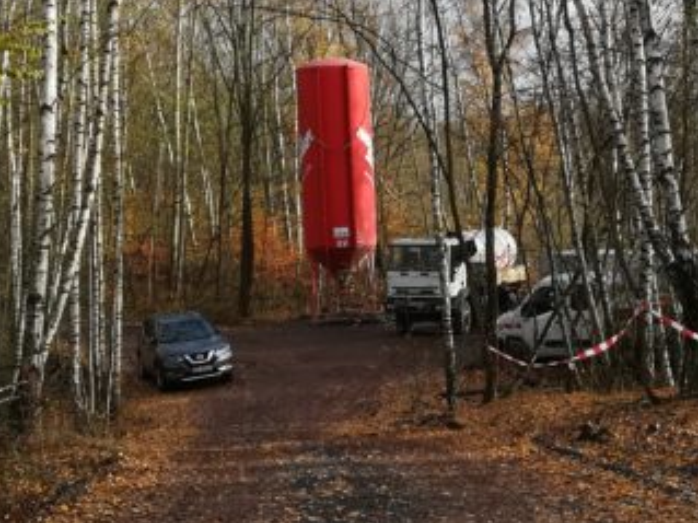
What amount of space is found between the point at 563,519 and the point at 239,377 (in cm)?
1292

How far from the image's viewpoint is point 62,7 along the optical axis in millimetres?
11847

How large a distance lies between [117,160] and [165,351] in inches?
160

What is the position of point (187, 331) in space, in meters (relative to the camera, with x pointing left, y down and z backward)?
(2.90, 1.22, -19.16)

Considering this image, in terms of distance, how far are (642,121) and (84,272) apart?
8568 millimetres

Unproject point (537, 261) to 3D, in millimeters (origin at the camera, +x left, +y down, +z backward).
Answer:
(-5953, -35, -32776)

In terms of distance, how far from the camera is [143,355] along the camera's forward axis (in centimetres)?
2028

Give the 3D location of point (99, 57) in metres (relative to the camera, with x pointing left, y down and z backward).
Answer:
(2.73, -2.25, -11.41)

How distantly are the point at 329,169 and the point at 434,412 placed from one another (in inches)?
152

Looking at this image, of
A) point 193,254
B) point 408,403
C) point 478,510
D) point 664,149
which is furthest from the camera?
point 193,254

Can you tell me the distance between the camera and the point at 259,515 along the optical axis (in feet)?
25.8

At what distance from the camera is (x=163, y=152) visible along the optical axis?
1289 inches

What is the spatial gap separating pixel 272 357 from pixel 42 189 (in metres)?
12.6

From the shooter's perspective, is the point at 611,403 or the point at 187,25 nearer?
the point at 611,403

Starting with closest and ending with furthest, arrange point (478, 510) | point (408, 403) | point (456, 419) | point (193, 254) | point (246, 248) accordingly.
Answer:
point (478, 510), point (456, 419), point (408, 403), point (246, 248), point (193, 254)

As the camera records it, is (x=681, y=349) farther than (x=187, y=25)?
No

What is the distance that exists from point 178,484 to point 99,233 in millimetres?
5399

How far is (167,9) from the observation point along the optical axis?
28722mm

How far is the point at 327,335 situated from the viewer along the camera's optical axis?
25.2 meters

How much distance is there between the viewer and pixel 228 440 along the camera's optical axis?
12.5 meters

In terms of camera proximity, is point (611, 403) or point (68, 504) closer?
point (68, 504)

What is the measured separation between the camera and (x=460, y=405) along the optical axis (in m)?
13.5

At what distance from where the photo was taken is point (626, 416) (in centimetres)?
1048
